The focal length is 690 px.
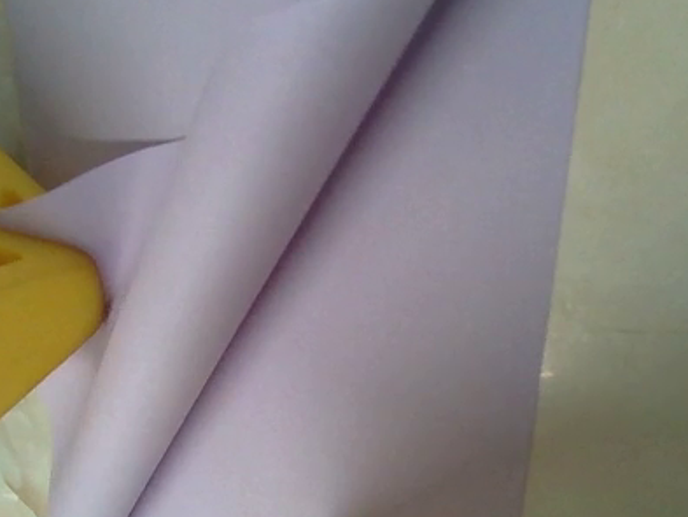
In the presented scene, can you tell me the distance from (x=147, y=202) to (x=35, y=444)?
0.08m

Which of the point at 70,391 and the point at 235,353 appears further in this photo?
the point at 70,391

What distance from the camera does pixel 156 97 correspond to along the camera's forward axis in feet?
0.32

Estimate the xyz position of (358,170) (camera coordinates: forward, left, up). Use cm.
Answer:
(7.6, -0.1, 0.9)

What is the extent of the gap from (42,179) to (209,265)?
0.196 ft

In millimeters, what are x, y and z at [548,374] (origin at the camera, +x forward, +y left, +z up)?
(65, -19, -11)

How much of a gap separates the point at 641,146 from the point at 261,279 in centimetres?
4.5

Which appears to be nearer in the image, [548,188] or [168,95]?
[548,188]

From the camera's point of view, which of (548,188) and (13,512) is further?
(13,512)

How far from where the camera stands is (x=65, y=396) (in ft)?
0.40

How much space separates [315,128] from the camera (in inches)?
2.78

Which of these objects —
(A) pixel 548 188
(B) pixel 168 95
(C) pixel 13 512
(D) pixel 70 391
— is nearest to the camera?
(A) pixel 548 188

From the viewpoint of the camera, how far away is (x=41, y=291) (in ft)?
0.32

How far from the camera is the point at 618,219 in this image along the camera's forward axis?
0.06 metres

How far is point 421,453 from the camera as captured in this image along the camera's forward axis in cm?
7.7

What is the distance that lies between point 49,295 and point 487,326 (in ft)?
0.21

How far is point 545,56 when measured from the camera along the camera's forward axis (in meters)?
0.06

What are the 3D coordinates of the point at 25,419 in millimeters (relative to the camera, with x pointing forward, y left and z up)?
(150, 72, -36)

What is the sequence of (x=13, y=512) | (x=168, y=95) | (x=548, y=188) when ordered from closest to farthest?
(x=548, y=188)
(x=168, y=95)
(x=13, y=512)

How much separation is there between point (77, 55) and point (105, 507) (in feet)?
0.24

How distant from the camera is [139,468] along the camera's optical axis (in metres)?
0.10

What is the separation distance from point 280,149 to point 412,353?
0.084 feet

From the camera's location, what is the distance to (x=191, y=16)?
3.52 inches
